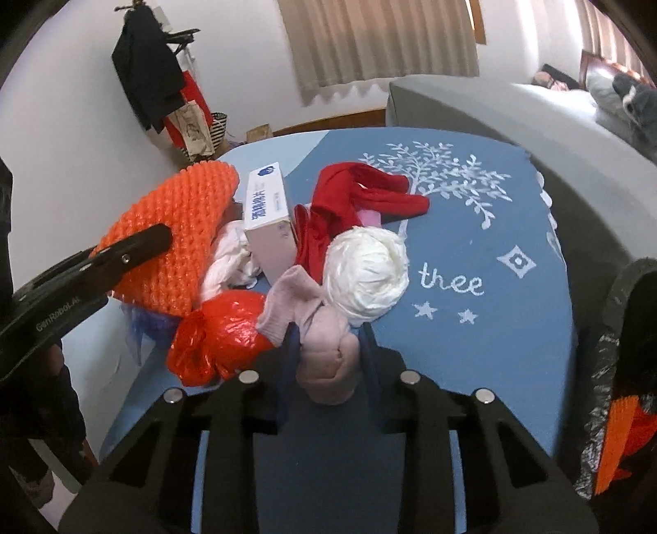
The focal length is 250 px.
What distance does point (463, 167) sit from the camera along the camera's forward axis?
24.7 cm

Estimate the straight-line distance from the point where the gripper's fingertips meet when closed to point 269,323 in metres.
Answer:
0.034

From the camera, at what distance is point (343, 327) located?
12.0cm

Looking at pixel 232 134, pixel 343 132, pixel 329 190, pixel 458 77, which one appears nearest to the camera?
pixel 329 190

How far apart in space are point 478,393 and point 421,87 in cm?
134.2

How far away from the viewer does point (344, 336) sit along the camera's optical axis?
0.382 feet

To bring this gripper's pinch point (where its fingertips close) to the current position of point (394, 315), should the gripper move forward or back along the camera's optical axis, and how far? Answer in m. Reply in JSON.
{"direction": "forward", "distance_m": 0.020}

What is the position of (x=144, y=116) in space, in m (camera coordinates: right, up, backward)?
(-1.051, 0.865, -0.932)

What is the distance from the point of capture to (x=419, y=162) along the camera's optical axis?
0.881ft

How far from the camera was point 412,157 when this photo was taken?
0.919 feet

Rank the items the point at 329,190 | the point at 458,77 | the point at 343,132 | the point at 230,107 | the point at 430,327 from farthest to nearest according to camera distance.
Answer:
the point at 230,107 → the point at 458,77 → the point at 343,132 → the point at 329,190 → the point at 430,327

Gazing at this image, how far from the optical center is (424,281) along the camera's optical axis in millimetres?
160

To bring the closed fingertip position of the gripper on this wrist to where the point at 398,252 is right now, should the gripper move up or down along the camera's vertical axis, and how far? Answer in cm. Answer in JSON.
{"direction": "up", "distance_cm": 4.6}

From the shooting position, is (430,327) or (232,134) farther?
(232,134)

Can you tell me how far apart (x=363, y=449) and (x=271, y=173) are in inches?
8.24

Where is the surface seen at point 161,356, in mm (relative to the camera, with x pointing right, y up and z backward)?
(-139, -72, -164)

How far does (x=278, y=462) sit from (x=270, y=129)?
2156 millimetres

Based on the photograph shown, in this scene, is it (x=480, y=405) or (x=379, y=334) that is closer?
(x=480, y=405)

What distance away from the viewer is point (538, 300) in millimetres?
125

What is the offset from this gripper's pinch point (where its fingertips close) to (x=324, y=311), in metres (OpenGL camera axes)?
(-0.004, 0.015, 0.004)

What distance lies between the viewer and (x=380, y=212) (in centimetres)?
19.1

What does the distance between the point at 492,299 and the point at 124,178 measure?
1506 mm

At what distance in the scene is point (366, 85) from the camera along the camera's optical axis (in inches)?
62.84

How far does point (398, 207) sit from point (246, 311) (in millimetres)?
138

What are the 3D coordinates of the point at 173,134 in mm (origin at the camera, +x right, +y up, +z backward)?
(-852, 732, -1023)

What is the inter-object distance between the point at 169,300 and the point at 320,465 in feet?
0.433

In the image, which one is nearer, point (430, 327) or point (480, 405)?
point (480, 405)
